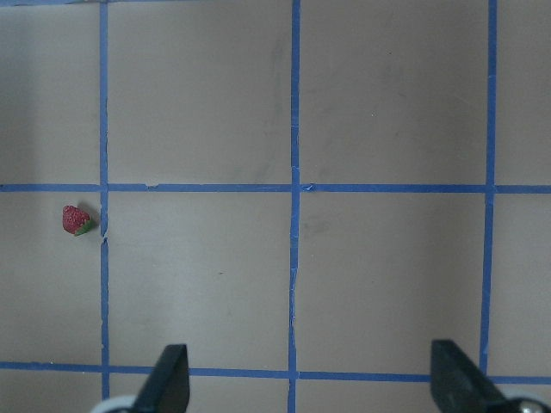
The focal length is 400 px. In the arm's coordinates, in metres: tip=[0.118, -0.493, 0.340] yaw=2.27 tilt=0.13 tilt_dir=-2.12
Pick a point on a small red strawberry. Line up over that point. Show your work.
Small red strawberry: pixel (77, 221)
Spot straight below the gripper: (301, 259)
Error right in the image ≈ -0.271 m
Error up in the image ≈ 0.055 m
Image right, in the arm's axes = (cos(yaw), sin(yaw)) = (cos(2.27), sin(2.27)) = (-0.644, 0.765)
Image up, in the arm's axes = (-sin(yaw), cos(yaw)) = (-0.765, -0.644)
Move = error right × image right + error up × image up = -0.271 × (-0.644, 0.765) + 0.055 × (-0.765, -0.644) = (0.132, -0.243) m
New position = tip + move = (0.118, -0.493) + (0.132, -0.243) = (0.250, -0.736) m
Length of the move = √(0.132² + (-0.243)²) = 0.277 m
Lined up before the move (within 0.02 m)? 0.277 ≥ 0.02, so no
